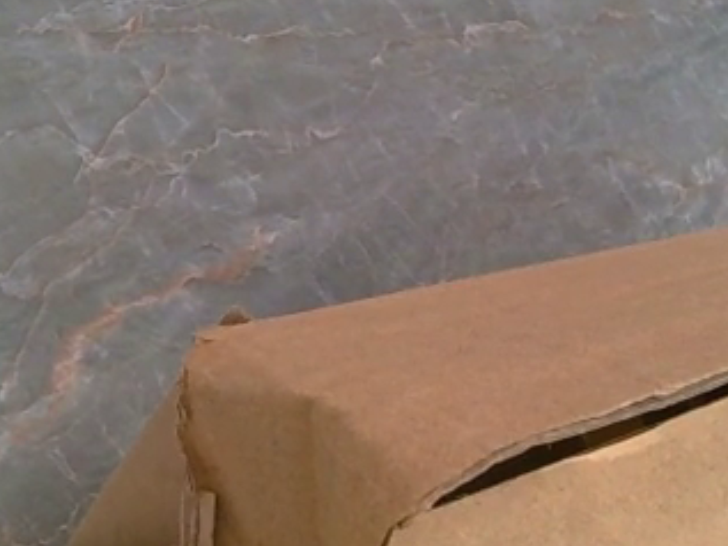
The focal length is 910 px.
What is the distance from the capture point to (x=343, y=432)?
92mm

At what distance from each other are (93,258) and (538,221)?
18.2cm

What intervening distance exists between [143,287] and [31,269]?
0.034 metres

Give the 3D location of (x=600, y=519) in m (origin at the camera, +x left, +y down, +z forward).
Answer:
(-0.033, 0.035, 0.127)

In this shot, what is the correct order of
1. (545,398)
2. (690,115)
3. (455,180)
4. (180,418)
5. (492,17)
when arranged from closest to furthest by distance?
1. (545,398)
2. (180,418)
3. (455,180)
4. (492,17)
5. (690,115)

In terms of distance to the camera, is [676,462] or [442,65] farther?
[442,65]

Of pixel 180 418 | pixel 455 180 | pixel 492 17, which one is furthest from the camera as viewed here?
pixel 492 17

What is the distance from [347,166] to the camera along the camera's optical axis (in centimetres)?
32.9

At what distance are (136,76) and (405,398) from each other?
227 millimetres

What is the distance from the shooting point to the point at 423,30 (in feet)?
1.205

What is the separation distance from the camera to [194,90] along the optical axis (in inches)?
12.05

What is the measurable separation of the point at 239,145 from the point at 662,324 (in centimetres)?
20.8

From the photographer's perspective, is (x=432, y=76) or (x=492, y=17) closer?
(x=432, y=76)

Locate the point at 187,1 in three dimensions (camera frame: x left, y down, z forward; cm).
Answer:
(6.2, -9.5, 31.5)

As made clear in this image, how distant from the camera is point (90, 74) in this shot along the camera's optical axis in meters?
0.288

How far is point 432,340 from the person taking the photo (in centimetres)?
11.5

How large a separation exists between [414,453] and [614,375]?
0.108 ft

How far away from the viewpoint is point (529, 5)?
404 mm

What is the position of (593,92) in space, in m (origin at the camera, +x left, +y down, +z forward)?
(-0.102, -0.080, 0.408)

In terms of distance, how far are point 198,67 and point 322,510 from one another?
23.9cm

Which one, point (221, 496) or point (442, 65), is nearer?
point (221, 496)

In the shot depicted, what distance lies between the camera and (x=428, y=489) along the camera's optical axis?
0.081 meters

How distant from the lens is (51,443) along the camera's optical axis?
249 millimetres
